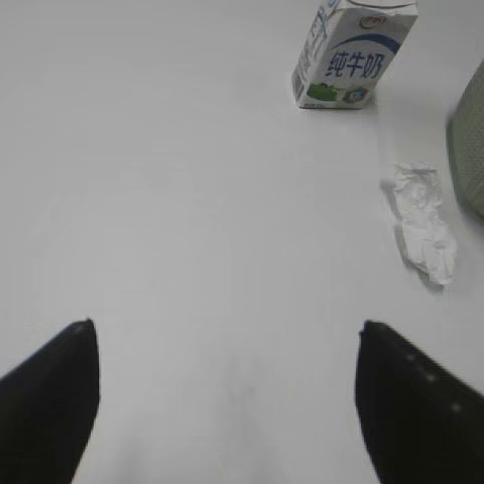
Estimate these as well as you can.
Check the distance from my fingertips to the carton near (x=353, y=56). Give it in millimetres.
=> The carton is 350 millimetres away.
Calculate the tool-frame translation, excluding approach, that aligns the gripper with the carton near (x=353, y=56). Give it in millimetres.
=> Move 105 millimetres to the right and 61 millimetres up.
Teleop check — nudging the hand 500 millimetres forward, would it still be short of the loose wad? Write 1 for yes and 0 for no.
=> 0
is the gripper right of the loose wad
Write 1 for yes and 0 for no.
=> 0
